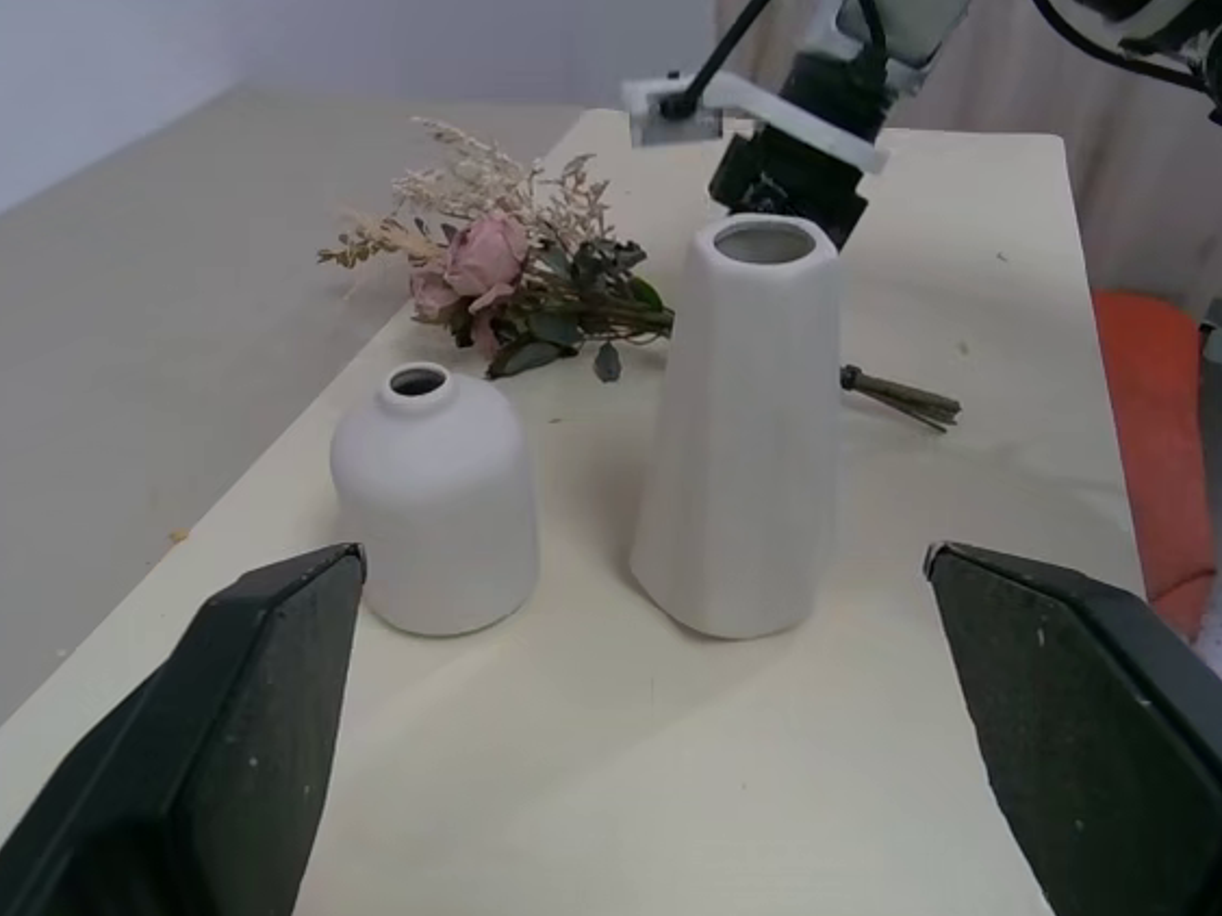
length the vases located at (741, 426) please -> Approximately 14.4 centimeters
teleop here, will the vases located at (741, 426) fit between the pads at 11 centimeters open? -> Yep
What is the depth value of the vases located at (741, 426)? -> Approximately 26.3 centimeters
